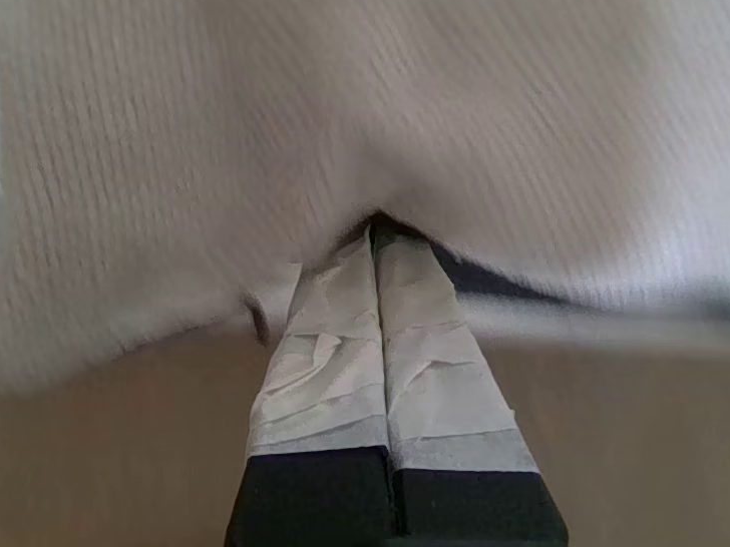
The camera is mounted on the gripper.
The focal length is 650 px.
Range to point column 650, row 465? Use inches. It's about 39.8 inches away.
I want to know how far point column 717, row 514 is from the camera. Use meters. Approximately 1.060 meters.
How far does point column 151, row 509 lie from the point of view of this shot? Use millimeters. 696 millimeters, roughly.
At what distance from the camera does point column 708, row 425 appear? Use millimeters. Somewhere near 1071 millimeters.
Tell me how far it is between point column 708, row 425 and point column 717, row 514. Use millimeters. roughly 135 millimeters
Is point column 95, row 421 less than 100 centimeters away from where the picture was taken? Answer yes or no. yes
